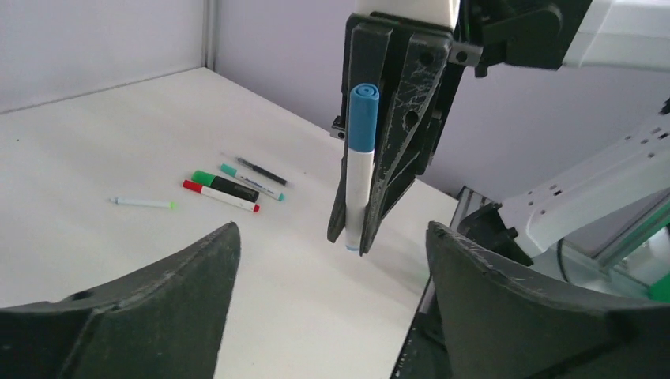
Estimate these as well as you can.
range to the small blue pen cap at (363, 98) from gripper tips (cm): 6
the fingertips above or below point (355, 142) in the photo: below
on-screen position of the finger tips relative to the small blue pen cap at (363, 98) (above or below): below
